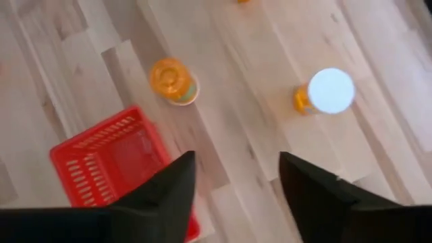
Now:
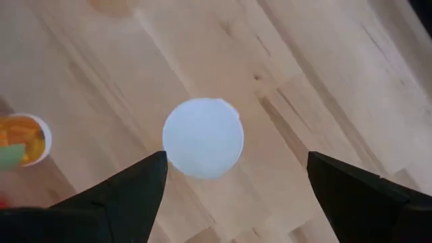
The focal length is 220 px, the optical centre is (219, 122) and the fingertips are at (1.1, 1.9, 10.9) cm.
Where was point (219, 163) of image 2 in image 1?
[340, 104]
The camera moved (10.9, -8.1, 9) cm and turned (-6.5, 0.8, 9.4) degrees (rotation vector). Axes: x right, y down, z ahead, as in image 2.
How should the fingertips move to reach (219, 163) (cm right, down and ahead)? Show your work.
In image 1: (340, 104)
Lens distortion: small
Without the rotation = (340, 104) rotated by (6.5, -0.8, -9.4) degrees = (332, 59)
Parallax in x = 332 − 219 = 113 px
Pixels from centre = 332 − 219 = 113 px
Depth = (focal length × move right − pixels from centre × move ahead) ÷ parallax = (220 × 10.9 − 113 × 9) ÷ 113 = (2398 − 1017) ÷ 113 = 1381 ÷ 113 = 12.2 cm
Right of the camera = (x − centre x) × depth ÷ focal length = (219 − 219) × 12.2 ÷ 220 = 0.0 cm
Down from the camera = (y − centre y) × depth ÷ focal length = (163 − 122) × 12.2 ÷ 220 = 2.3 cm
Offset = (right, down, depth) − fingertips = (0.0, 2.3, 12.2) − (1.1, 1.9, 10.9) = (-1.1, 0.4, 1.3) cm
Between the fingers? maybe
